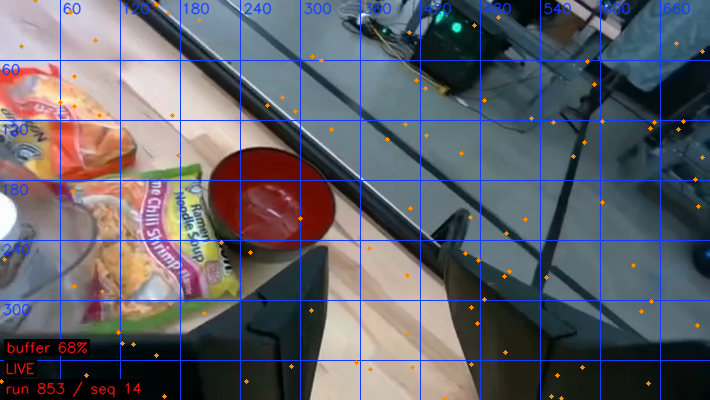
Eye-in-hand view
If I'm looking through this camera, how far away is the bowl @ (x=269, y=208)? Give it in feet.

roughly 1ft

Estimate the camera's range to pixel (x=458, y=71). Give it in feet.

roughly 9ft

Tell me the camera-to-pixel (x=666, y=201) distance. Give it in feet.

roughly 10ft

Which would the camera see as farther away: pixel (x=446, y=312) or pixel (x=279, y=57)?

pixel (x=279, y=57)

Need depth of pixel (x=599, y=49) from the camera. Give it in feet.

roughly 8ft

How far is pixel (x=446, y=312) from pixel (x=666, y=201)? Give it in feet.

roughly 13ft

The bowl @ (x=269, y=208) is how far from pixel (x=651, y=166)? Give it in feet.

roughly 11ft

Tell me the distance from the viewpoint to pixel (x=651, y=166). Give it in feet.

roughly 9ft

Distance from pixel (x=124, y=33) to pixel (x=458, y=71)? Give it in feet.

roughly 8ft

